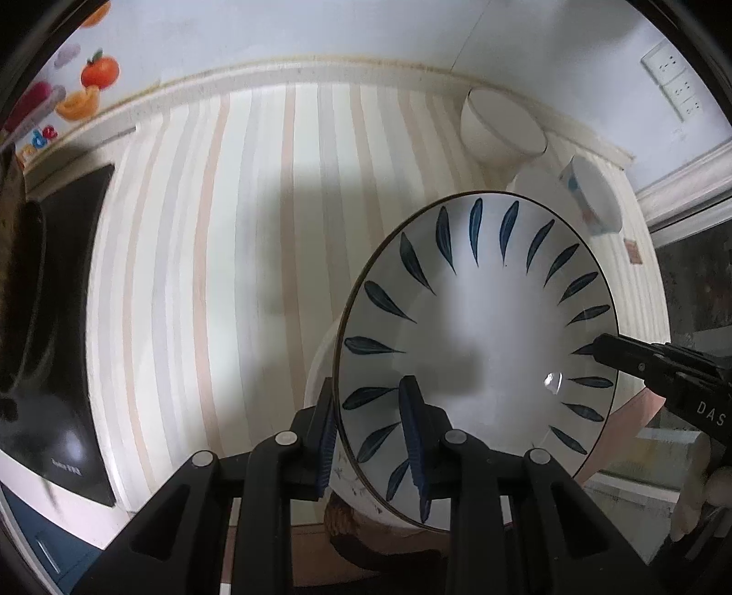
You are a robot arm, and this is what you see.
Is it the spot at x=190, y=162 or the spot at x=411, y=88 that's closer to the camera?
I'd say the spot at x=190, y=162.
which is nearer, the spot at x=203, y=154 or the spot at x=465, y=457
The spot at x=465, y=457 is nearer the lens.
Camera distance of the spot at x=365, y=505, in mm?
161 millimetres, roughly.
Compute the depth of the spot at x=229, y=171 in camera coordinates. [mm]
I'd say 241 millimetres.
